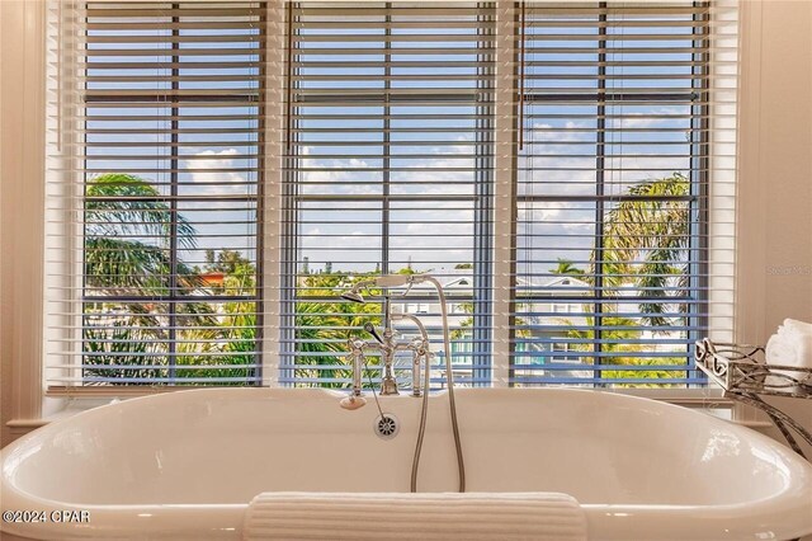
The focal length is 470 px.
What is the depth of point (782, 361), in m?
1.265
